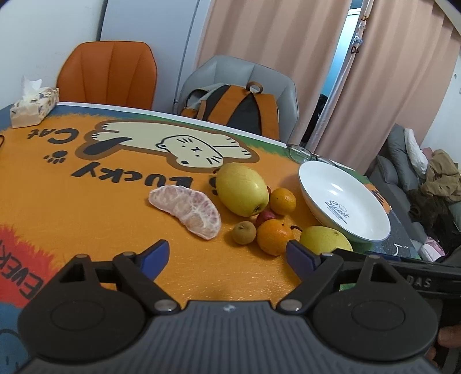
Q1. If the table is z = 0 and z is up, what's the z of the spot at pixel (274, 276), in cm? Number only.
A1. 0.0

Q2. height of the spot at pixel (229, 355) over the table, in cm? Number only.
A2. 13.7

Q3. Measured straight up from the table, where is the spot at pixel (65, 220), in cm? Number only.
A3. 0.0

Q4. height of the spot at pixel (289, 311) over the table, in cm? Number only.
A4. 13.4

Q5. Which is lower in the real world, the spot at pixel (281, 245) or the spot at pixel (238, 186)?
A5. spot at pixel (281, 245)

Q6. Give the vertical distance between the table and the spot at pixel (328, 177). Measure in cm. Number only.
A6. 2.6

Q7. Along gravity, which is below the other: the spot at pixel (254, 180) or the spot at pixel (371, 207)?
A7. spot at pixel (371, 207)

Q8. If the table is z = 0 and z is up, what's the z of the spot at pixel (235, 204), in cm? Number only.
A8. 2.8

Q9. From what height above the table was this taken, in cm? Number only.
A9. 19.1

